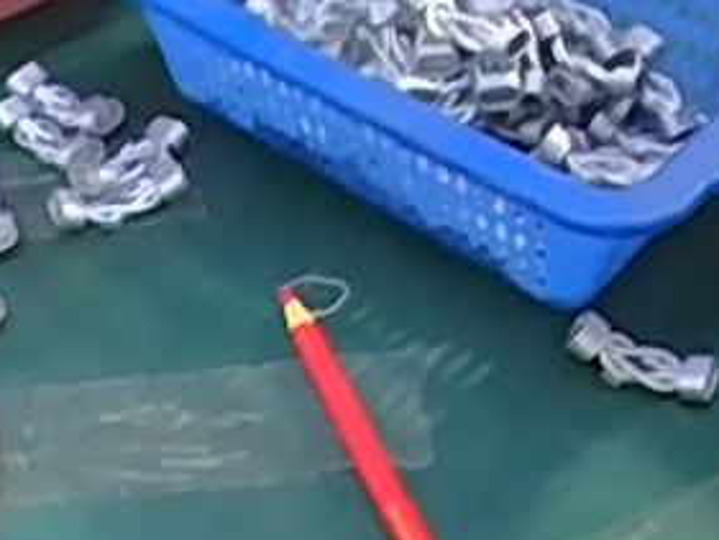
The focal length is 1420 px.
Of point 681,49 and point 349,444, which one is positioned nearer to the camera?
point 349,444

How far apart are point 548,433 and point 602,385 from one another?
1.01 inches

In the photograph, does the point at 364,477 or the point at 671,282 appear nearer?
the point at 364,477

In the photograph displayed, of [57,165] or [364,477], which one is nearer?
[364,477]

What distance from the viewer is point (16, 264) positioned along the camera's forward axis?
1.465 ft

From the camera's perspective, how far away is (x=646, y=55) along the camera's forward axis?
1.560ft

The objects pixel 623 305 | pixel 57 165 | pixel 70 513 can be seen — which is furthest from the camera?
pixel 57 165

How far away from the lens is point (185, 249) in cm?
45.6

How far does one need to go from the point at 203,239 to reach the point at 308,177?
4.1cm

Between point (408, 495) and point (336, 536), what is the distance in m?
0.022

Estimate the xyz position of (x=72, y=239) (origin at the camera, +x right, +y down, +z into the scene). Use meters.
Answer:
(-0.092, -0.010, 0.455)

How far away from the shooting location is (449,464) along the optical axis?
39.6cm

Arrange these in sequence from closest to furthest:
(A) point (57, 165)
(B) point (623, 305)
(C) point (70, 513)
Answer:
1. (C) point (70, 513)
2. (B) point (623, 305)
3. (A) point (57, 165)

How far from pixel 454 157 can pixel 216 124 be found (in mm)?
128

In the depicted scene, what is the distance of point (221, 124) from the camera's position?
1.582ft

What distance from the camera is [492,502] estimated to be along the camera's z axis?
1.272 feet

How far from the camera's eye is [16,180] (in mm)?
470

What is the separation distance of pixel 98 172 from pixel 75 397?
0.085 meters

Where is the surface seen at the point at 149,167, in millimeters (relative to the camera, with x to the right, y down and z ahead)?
(-69, -34, 468)

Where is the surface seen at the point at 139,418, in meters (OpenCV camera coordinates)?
(-0.063, 0.042, 0.409)

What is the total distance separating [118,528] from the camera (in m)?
0.382

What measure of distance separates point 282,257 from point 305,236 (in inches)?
0.45

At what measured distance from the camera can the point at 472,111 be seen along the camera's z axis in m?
0.454
